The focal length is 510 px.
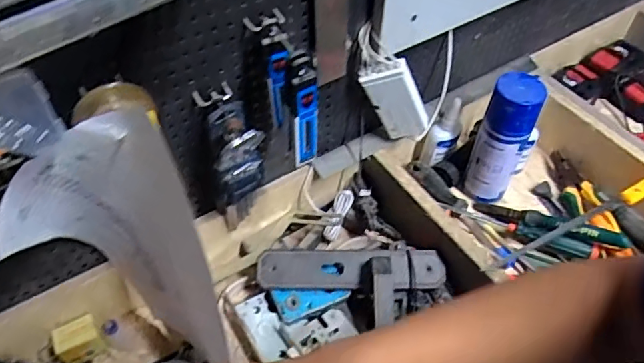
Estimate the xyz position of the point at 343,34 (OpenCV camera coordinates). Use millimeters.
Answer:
(23, -164, 571)

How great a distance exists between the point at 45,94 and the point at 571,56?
86.7 centimetres

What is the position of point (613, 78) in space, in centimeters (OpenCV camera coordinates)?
(51.8, -18.3, 91.1)

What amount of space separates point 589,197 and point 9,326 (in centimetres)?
78.7

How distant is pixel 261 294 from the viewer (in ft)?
2.13

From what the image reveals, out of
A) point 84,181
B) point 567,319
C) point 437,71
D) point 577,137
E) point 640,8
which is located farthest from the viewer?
point 640,8

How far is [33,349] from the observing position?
604 millimetres

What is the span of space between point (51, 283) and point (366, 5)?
0.47m

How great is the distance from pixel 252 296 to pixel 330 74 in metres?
0.30

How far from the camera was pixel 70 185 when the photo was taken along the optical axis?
1.506 ft

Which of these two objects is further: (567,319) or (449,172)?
(449,172)

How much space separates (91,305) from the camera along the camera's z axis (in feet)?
2.03

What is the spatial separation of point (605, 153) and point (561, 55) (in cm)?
22.3

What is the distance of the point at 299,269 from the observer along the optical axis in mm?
651

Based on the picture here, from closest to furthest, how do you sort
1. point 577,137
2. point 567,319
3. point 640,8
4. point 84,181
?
point 567,319 < point 84,181 < point 577,137 < point 640,8

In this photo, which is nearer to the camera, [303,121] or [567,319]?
[567,319]

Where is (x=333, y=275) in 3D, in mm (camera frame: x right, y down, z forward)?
(15, 119, 649)

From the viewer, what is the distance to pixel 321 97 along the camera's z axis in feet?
2.04

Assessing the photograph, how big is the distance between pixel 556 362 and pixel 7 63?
1.371 ft

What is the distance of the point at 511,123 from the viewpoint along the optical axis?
653mm

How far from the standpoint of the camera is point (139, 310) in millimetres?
656

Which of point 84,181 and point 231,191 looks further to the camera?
point 231,191

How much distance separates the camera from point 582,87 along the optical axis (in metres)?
0.88
